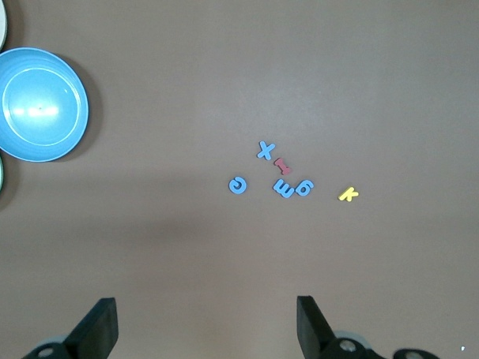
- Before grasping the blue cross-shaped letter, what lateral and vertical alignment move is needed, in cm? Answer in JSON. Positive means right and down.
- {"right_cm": 8.6, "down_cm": -8.9}
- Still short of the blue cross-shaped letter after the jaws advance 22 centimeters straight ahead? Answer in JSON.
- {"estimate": true}
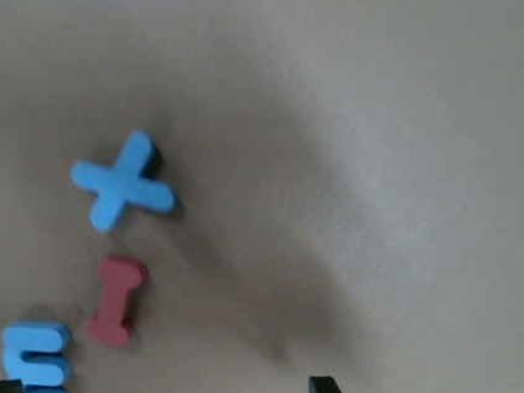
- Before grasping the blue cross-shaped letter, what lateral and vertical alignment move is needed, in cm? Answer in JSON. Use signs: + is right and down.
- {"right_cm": -1.7, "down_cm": -6.7}
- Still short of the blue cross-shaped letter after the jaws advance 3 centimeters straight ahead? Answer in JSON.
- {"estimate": false}
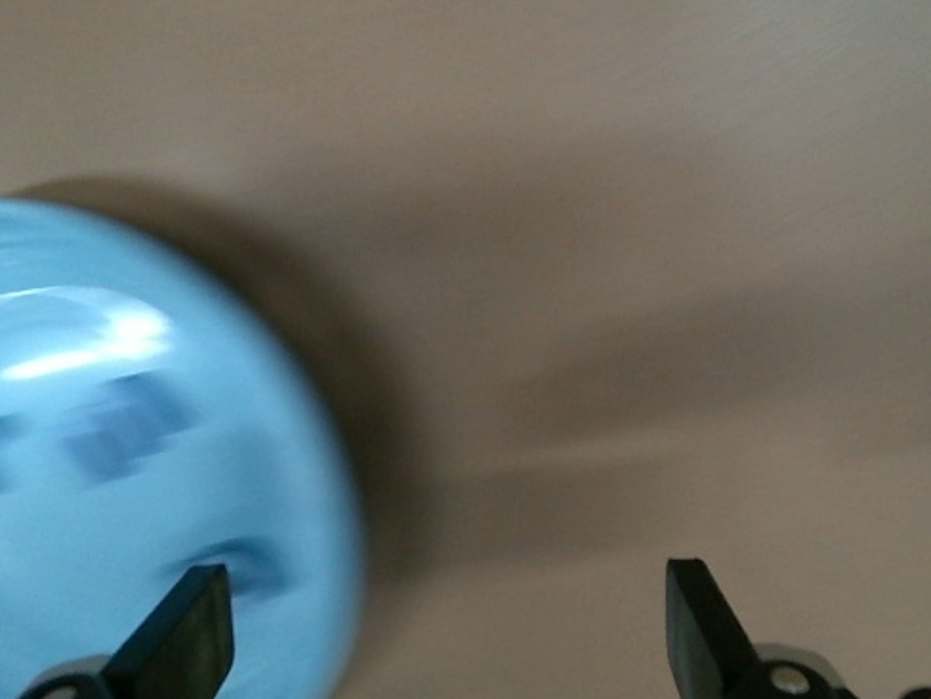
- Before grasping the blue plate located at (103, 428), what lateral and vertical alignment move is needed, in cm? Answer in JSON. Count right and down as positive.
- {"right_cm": -11.9, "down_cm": -0.9}
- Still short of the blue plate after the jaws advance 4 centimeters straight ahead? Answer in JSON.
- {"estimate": true}
